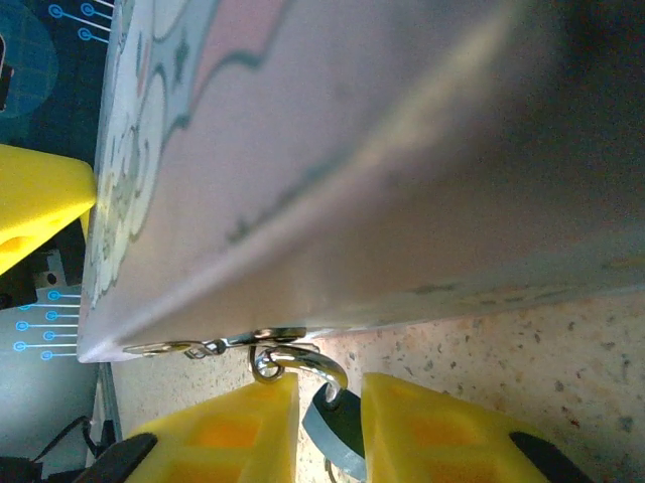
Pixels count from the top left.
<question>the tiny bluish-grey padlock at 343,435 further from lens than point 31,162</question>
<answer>No</answer>
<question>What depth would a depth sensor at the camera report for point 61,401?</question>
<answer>Roughly 713 millimetres.</answer>
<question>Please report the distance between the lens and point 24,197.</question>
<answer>117 millimetres from the camera.</answer>
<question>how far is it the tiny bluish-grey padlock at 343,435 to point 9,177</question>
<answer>Around 119 millimetres, point to point.</answer>
